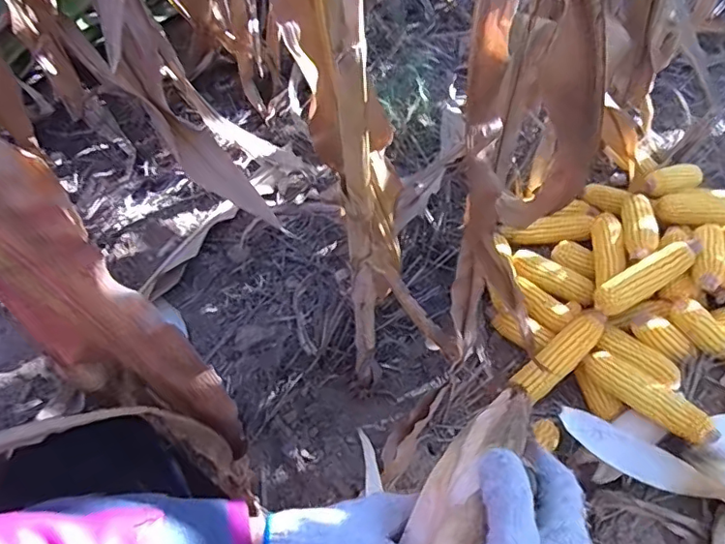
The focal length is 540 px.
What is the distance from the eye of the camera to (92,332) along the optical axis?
377mm

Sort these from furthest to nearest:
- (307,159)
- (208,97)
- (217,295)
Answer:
(208,97), (307,159), (217,295)

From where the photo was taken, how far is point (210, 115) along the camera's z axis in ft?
3.755

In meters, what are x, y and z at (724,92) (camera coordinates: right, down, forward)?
(0.903, -0.448, 1.339)

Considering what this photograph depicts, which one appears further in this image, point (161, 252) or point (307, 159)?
point (307, 159)

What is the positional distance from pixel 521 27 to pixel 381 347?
0.565 metres

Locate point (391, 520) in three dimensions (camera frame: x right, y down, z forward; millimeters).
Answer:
(20, 173, 378)

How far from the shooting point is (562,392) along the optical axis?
0.951m

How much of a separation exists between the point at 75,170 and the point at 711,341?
129.1cm

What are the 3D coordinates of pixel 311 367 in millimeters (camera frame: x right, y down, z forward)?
(-87, 162, 927)

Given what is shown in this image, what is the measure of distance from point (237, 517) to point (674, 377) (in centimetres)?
75.3

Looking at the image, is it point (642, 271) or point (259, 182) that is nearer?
point (642, 271)

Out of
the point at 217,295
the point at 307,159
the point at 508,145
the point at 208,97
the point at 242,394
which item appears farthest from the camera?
the point at 208,97

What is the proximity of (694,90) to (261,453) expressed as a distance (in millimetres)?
1270

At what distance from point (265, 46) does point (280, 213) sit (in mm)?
439

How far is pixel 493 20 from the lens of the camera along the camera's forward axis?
0.533 meters

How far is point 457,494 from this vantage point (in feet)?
1.124

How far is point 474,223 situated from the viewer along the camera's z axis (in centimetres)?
74.2

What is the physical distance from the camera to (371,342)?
0.824 metres

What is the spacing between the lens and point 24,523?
1.087ft

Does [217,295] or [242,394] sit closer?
[242,394]

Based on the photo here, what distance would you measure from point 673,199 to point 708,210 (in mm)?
64

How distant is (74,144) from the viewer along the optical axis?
1.251m
